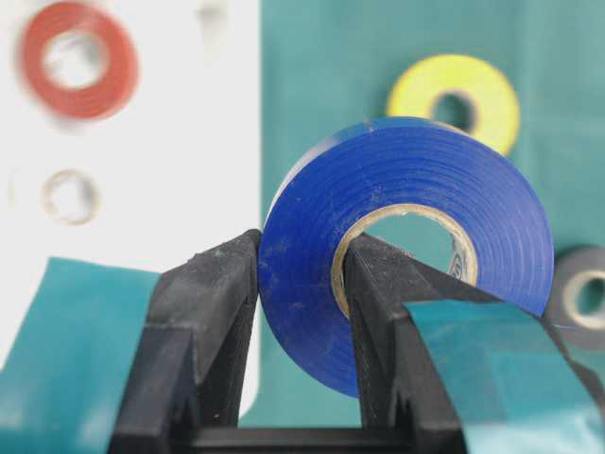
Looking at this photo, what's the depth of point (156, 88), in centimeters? around 40.8 cm
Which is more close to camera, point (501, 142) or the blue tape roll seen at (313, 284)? the blue tape roll seen at (313, 284)
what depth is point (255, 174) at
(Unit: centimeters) around 41.1 cm
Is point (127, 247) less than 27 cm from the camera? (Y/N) N
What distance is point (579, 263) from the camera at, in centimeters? around 39.2 cm
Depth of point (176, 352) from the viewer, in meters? around 0.081 m
